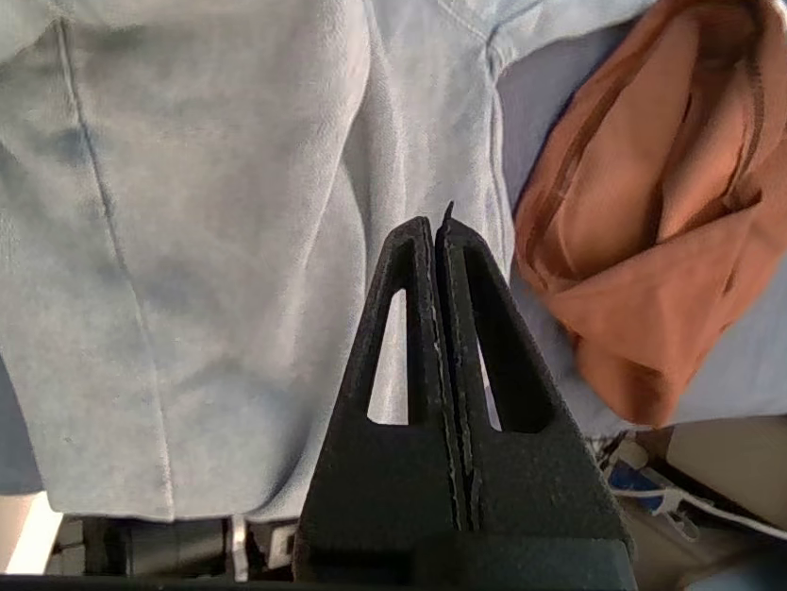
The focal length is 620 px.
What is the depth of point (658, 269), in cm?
36.5
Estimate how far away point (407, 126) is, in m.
0.286
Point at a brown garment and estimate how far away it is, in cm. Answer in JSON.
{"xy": [677, 188], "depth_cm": 36.7}
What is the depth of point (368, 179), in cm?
28.2
